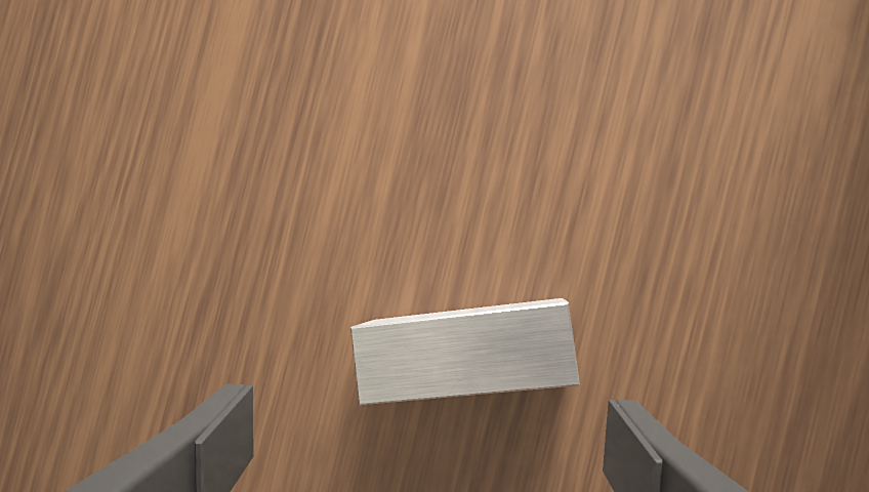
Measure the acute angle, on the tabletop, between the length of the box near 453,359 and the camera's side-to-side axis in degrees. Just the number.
7
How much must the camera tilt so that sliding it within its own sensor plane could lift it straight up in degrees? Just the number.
80
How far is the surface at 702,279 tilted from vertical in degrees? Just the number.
90
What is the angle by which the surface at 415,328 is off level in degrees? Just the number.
0
